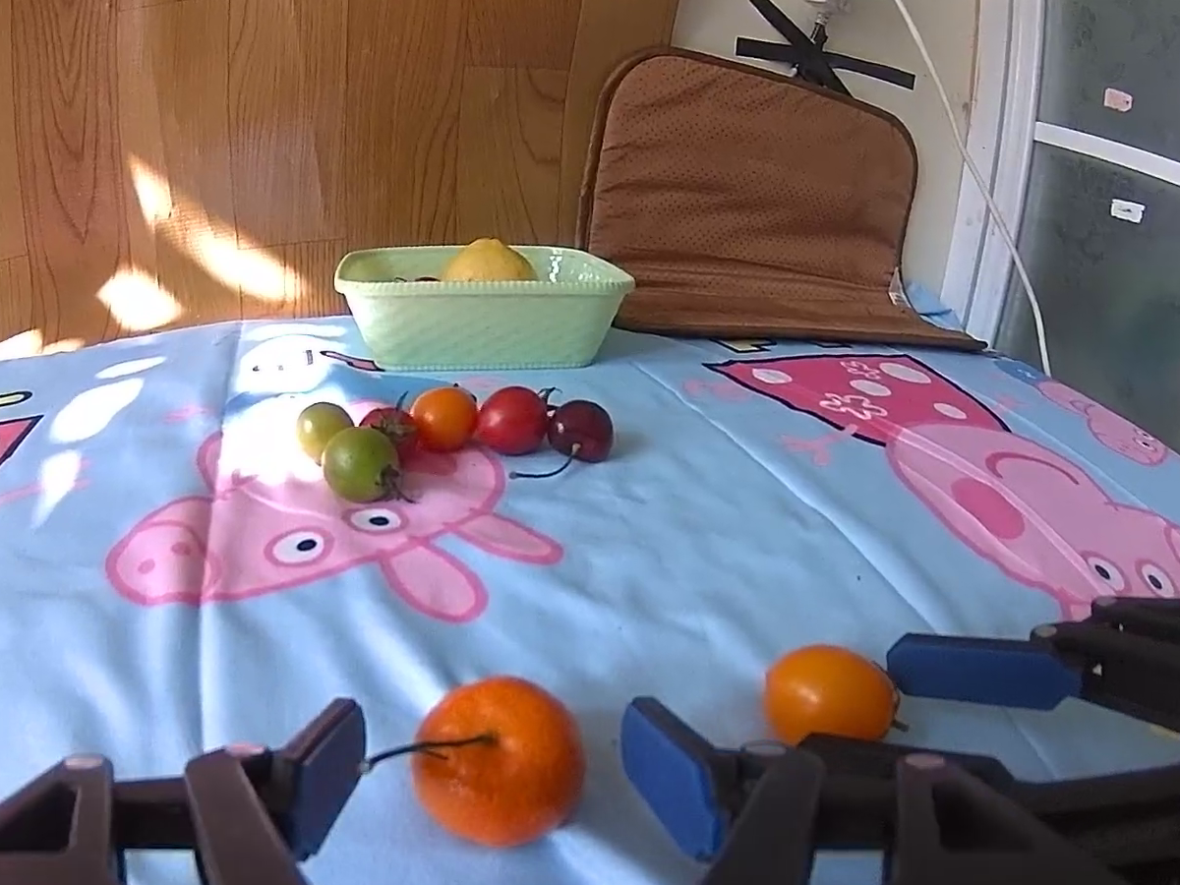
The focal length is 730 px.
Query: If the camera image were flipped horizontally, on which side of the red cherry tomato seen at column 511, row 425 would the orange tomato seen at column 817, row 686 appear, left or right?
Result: Left.
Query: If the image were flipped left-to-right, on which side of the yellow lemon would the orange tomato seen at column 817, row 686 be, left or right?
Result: Left.
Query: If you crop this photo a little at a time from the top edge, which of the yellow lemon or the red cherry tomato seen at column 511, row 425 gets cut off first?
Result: The yellow lemon.
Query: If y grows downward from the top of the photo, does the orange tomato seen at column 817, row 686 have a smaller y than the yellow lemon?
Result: No.
